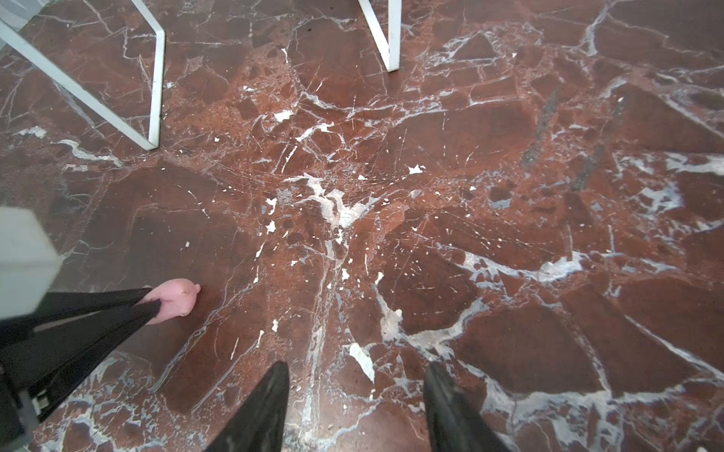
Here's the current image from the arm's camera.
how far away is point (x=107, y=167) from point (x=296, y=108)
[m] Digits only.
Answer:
0.228
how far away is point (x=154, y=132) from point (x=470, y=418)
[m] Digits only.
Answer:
0.381
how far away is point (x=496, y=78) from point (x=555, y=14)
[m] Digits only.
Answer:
0.108
